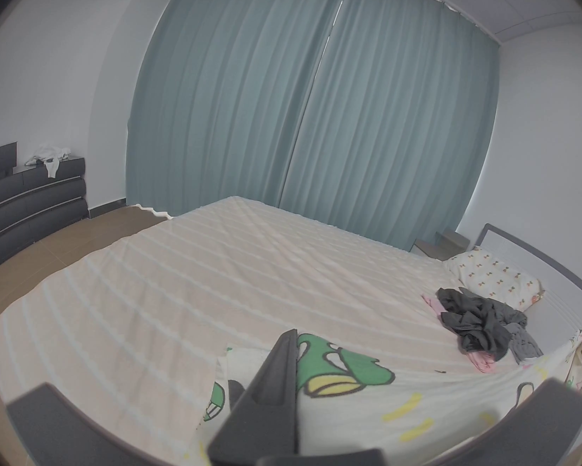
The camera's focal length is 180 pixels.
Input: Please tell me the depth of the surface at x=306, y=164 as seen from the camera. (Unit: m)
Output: 1.32
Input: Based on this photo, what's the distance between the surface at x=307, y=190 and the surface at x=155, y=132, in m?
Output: 1.48
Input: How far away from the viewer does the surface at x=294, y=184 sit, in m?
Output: 1.38
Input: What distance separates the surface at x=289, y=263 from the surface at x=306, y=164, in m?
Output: 0.92
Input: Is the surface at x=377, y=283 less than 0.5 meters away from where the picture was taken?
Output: no
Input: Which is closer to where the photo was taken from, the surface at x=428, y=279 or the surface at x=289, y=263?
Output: surface at x=289, y=263
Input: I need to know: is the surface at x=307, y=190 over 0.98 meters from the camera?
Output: yes
